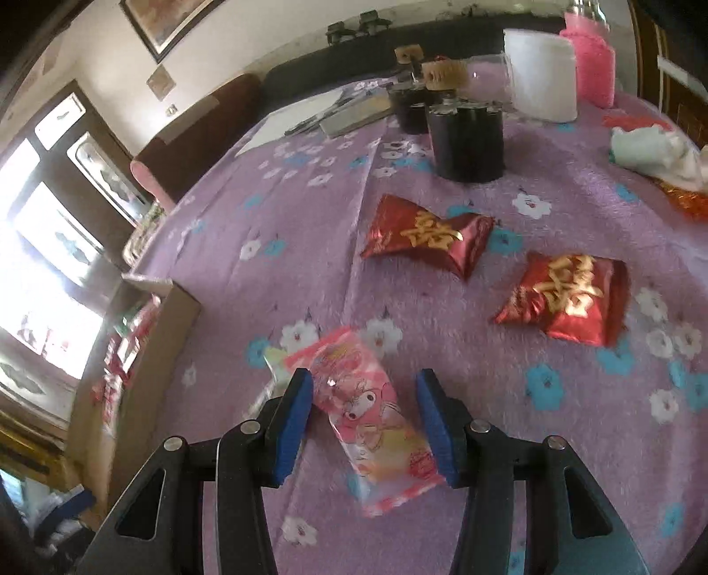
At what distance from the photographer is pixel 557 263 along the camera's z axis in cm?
9.8

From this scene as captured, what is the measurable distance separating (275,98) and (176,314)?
5.020ft

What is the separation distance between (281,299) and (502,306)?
0.446 ft

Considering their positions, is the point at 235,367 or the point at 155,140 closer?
the point at 235,367

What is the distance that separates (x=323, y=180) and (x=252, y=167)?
0.598 feet

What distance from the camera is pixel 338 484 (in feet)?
0.355

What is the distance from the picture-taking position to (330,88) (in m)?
1.045

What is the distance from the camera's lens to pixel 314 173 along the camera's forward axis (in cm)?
25.6

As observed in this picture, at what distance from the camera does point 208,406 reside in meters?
0.156

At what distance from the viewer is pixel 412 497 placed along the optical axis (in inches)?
3.60

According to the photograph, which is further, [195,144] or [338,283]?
[195,144]

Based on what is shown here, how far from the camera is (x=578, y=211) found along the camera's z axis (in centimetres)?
12.8

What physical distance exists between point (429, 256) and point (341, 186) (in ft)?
0.405

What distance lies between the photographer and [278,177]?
0.287 meters

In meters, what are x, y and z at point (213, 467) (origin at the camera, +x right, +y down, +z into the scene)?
(-0.044, 0.049, 0.063)

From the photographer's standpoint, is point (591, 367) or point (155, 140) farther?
point (155, 140)

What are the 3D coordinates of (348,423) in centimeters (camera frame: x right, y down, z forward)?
(-0.5, 5.1, 11.0)

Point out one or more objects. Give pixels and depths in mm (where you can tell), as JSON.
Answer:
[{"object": "white tub", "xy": [540, 79]}, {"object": "pale green packet", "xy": [275, 362], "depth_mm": 147}, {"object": "pink cartoon snack packet", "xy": [376, 415], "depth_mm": 110}, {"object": "pink bottle", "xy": [591, 61]}, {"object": "white cloth", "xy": [656, 149]}]
